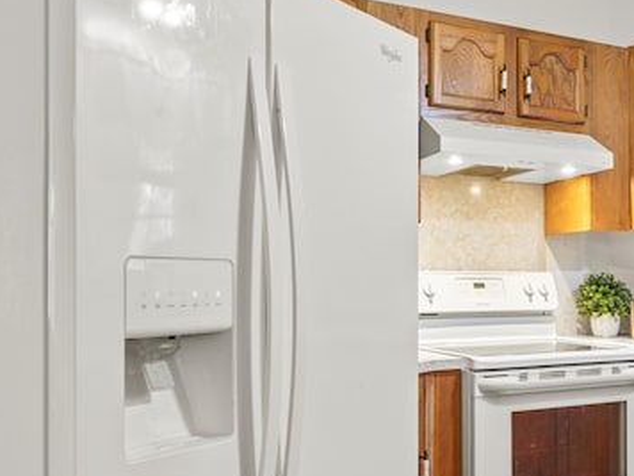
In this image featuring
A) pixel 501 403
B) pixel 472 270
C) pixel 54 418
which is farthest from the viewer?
pixel 472 270

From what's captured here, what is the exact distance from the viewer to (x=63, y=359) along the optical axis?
108 cm

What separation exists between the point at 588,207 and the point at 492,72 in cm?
72

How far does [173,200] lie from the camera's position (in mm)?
1200

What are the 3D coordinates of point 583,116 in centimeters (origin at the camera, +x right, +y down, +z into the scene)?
(107, -49, 291)

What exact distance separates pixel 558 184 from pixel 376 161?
183 cm

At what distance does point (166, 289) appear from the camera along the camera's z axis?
118cm

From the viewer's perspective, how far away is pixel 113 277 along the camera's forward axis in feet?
3.67

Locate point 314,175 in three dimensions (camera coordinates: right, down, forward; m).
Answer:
(0.00, -0.12, 1.44)

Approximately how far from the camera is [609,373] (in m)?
2.43

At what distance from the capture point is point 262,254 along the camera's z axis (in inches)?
51.5

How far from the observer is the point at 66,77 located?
3.63 feet

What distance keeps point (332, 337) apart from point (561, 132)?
5.86 ft

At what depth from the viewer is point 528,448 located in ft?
7.74

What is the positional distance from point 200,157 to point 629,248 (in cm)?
262

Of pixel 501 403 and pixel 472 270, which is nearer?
pixel 501 403

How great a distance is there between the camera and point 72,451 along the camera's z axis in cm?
107

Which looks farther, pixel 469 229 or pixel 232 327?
pixel 469 229

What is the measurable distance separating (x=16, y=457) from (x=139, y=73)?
60 cm

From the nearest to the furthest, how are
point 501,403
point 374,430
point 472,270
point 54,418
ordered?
point 54,418 < point 374,430 < point 501,403 < point 472,270

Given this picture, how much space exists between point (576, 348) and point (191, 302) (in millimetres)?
1874

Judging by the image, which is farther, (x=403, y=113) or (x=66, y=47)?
(x=403, y=113)

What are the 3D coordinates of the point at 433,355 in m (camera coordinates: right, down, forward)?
(0.37, 0.38, 2.34)
